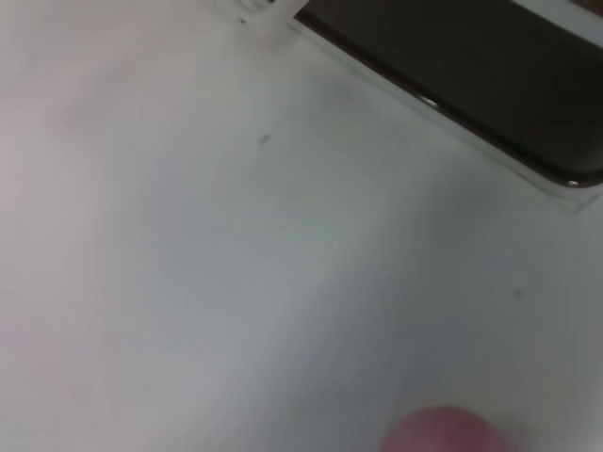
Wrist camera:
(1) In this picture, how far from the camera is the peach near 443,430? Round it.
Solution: approximately 22 cm
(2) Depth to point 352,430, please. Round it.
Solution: approximately 23 cm
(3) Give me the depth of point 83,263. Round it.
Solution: approximately 27 cm
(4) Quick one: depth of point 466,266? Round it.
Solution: approximately 24 cm
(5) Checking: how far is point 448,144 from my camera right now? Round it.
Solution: approximately 25 cm
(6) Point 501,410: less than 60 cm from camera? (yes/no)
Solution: yes
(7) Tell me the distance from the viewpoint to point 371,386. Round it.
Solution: approximately 24 cm
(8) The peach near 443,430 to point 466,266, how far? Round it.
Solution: approximately 7 cm
